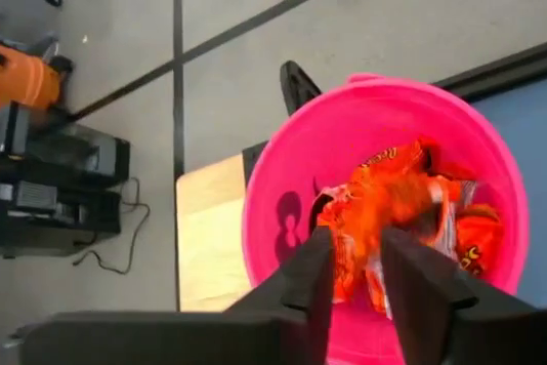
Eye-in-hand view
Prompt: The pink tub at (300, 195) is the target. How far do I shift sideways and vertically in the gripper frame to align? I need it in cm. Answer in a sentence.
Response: Shift 2.6 cm left and 2.8 cm down.

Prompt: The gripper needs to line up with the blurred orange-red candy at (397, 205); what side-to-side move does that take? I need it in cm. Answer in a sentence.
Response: It's 3.1 cm right.

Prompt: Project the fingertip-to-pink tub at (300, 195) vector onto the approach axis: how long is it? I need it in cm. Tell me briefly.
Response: 11.7 cm more.

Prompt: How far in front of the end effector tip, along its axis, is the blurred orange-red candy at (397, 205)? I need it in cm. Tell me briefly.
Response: Still 7.4 cm.

